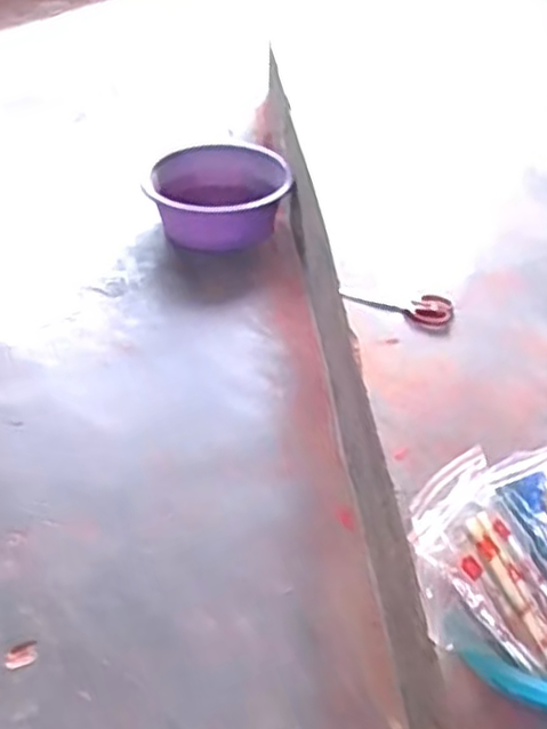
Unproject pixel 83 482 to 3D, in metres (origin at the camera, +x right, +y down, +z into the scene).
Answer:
(-0.259, 0.161, 1.086)

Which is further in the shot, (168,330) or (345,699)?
(168,330)

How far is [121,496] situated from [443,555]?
0.553 meters

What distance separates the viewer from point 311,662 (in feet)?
3.008

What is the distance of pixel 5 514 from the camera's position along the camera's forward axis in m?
1.055

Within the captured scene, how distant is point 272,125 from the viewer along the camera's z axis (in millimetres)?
1778

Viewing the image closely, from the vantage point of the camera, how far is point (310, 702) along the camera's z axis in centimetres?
88.7

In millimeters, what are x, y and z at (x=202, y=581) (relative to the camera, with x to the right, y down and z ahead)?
(-88, 268, 978)

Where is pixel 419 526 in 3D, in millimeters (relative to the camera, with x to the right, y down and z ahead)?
(119, 132, 651)

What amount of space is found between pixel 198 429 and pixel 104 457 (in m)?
0.150

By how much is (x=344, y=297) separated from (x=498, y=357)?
225 millimetres

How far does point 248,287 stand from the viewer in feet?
4.711

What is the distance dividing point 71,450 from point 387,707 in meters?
0.557

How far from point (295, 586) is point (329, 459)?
206mm

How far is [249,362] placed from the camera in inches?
51.04

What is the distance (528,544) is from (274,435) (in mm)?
532

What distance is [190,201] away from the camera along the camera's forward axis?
1584mm

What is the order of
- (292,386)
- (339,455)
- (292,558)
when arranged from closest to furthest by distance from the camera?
(292,558) → (339,455) → (292,386)

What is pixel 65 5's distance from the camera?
2.581 metres

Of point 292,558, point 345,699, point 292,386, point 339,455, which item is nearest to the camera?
point 345,699

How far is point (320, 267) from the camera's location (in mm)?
1364

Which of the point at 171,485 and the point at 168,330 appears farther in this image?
the point at 168,330

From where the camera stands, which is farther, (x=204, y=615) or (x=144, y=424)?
(x=144, y=424)
